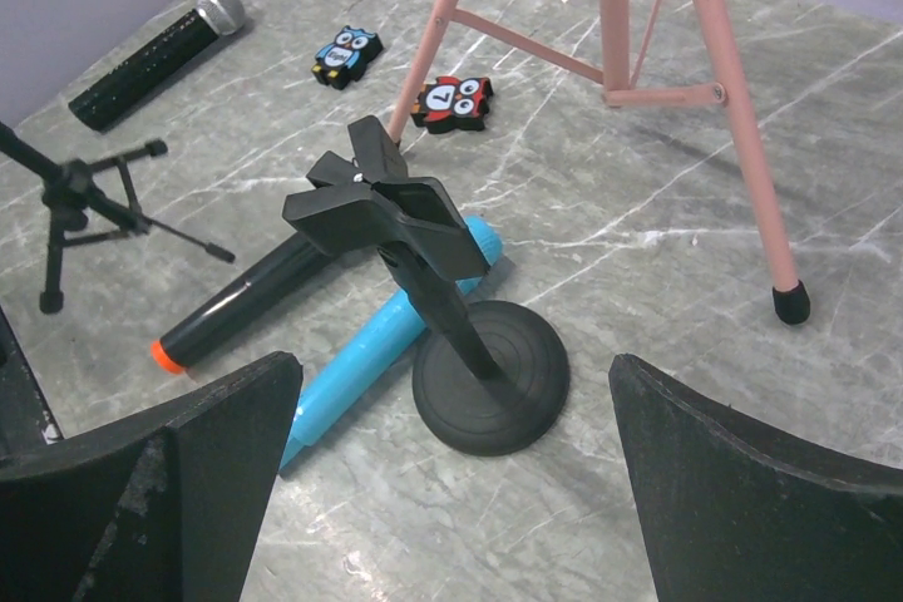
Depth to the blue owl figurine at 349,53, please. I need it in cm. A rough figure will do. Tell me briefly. I'd say 56 cm.
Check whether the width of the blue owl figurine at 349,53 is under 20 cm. Yep.
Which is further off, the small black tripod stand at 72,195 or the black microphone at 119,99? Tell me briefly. The farther one is the black microphone.
